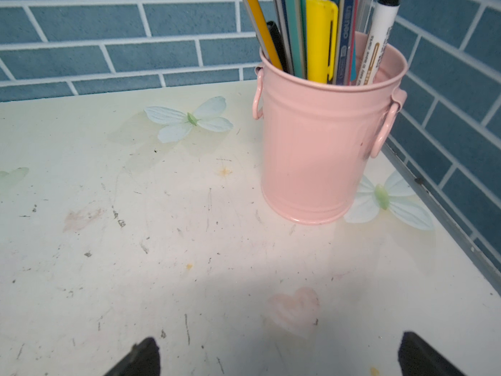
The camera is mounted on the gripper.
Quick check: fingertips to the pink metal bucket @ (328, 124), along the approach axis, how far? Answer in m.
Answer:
Around 0.091 metres to go.
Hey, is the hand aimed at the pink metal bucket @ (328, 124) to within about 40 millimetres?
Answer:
nope
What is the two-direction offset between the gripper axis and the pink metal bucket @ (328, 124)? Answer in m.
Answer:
Go 0.033 metres to the right and 0.063 metres up.
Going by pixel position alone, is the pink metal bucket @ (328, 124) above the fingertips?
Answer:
Yep.
